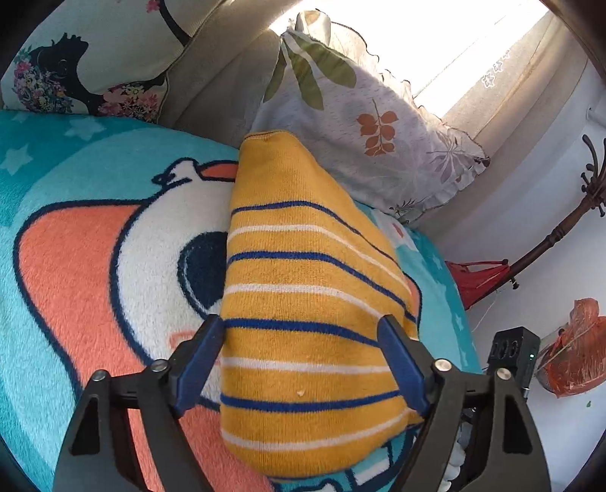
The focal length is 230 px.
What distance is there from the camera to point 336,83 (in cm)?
22.7

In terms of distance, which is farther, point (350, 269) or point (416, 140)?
point (416, 140)

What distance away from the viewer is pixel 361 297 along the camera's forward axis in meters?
0.150

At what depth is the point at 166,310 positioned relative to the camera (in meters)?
0.138

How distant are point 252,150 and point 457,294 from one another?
61.2cm

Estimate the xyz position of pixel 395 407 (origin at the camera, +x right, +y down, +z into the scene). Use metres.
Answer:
(0.070, 0.113, 0.133)

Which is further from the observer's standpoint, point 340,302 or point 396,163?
point 396,163

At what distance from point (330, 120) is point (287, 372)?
29.5cm

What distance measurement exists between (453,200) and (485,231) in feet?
0.735

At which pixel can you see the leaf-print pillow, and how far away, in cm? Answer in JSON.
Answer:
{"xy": [379, 132], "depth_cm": 28.9}

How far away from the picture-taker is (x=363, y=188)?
0.398m

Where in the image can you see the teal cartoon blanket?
[76, 265]

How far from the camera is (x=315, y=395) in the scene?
10.3cm

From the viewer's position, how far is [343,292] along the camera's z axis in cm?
13.8

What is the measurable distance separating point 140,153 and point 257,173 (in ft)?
0.484

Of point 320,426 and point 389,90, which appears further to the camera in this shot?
point 389,90

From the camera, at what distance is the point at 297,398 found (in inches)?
3.89

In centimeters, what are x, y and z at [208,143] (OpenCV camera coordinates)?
(-12.5, -14.9, 27.0)

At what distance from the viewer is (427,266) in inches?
17.70
